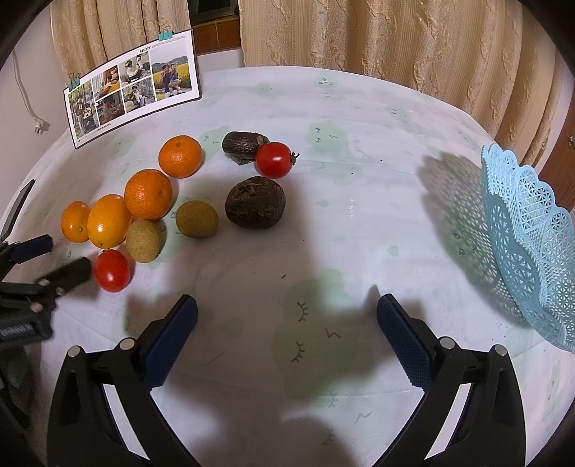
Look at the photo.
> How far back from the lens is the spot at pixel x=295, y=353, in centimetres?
9.8 cm.
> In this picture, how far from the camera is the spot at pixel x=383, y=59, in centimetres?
46.9 cm.
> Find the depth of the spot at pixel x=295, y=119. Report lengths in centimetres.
23.6 cm.
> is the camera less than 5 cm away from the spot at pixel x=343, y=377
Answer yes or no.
No.
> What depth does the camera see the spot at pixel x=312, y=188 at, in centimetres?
16.3 cm.
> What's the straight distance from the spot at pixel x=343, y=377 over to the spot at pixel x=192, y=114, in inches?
13.4 in.
